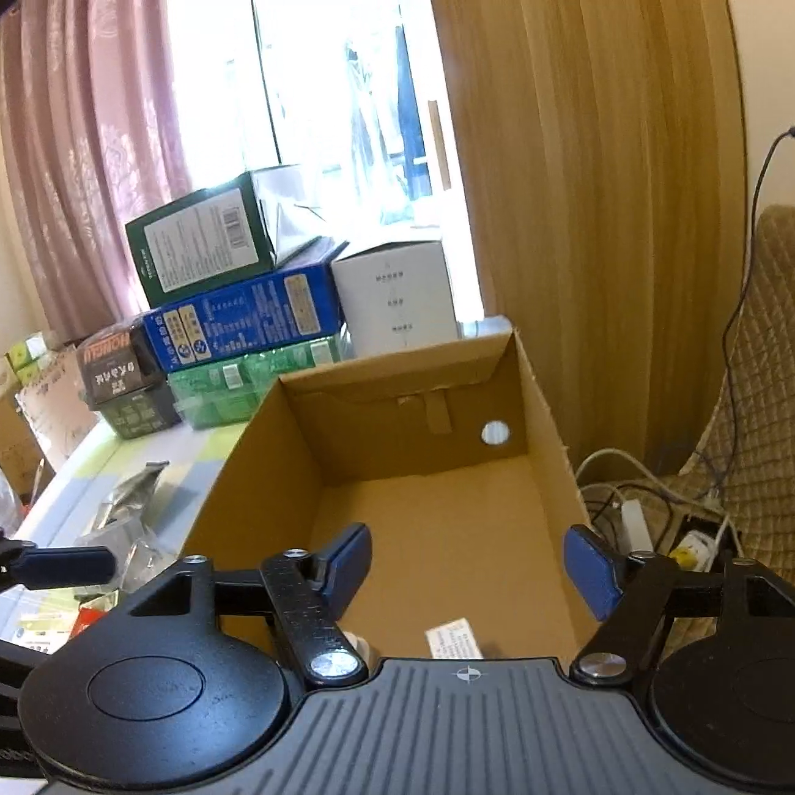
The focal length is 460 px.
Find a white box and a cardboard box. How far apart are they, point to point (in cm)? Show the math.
White box: pixel (392, 285), depth ~ 50.7 cm
Cardboard box: pixel (290, 304), depth ~ 49.7 cm
Offset in the image plane ~ 12.2 cm
Depth offset = 50.7 - 49.7 = 1.0 cm
Straight-line distance = sqrt(offset in the image plane**2 + depth offset**2) = sqrt(12.2**2 + 1.0**2) = 12.2 cm
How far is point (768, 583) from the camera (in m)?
0.072
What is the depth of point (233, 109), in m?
1.237
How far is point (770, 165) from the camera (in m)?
0.531
